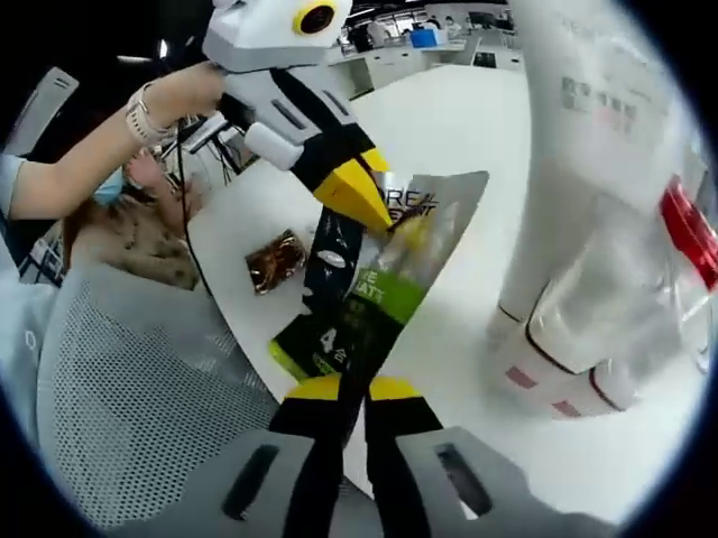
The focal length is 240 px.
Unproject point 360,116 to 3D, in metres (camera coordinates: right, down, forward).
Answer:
(0.009, -0.318, 0.417)

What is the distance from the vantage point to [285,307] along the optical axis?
0.622 feet

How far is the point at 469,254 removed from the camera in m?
0.164

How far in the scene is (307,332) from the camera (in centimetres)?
13.8

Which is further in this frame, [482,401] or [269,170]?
[269,170]

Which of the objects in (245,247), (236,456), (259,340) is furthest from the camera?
(245,247)

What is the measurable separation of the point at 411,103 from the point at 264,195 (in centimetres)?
35.5

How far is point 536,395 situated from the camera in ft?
0.204

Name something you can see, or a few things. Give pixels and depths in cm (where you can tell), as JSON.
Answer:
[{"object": "red-capped bottle", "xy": [684, 224]}, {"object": "tall white tube", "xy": [589, 146]}, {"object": "small brown packet", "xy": [275, 260], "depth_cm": 22.8}, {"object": "sachet", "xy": [376, 286]}]

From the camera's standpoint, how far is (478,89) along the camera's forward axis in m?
0.396

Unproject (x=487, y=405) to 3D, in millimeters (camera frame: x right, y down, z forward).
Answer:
(76, 78, 105)

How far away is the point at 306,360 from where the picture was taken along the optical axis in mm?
127

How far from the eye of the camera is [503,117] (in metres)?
0.284

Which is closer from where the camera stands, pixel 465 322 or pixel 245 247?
pixel 465 322

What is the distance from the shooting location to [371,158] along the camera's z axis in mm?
130

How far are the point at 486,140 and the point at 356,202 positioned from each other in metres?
0.262

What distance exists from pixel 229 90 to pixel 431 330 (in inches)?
7.10

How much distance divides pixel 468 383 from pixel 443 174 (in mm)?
208
